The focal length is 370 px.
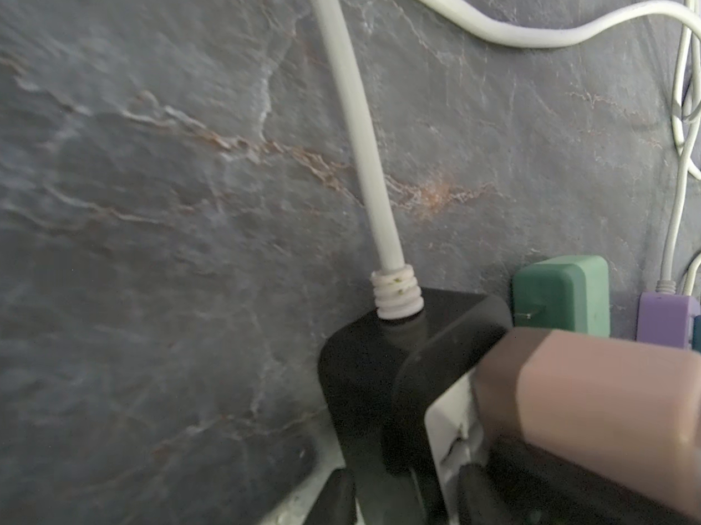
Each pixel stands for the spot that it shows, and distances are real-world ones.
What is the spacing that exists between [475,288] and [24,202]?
0.13 metres

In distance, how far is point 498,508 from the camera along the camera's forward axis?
0.237 ft

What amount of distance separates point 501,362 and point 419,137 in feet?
0.25

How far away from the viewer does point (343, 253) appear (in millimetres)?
109

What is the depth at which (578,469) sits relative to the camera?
0.230 ft

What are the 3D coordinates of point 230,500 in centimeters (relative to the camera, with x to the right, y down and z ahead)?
(-2.8, 5.3, 9.1)

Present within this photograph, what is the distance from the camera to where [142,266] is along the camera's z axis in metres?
0.08

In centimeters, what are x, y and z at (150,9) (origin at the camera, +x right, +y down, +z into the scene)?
(-3.9, -4.8, 8.3)

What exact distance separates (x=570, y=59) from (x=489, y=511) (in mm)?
211

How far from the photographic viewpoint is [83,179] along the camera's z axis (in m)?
0.08

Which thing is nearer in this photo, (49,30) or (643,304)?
(49,30)

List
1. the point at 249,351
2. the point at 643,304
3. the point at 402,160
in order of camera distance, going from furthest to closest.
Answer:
the point at 643,304 > the point at 402,160 > the point at 249,351

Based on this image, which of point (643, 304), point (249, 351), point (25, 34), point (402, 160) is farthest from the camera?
point (643, 304)

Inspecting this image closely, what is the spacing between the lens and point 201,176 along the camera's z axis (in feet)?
0.29

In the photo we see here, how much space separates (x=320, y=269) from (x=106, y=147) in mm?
52

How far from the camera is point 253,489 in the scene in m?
0.09

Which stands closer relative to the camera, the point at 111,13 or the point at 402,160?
the point at 111,13

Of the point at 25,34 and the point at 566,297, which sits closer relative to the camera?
the point at 25,34

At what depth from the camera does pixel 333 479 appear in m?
0.09

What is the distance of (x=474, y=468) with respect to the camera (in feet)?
0.28

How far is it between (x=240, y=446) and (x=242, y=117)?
0.07 metres

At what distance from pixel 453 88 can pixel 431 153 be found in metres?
0.03

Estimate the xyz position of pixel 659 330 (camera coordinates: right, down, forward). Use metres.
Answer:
(0.230, 0.047, 0.249)
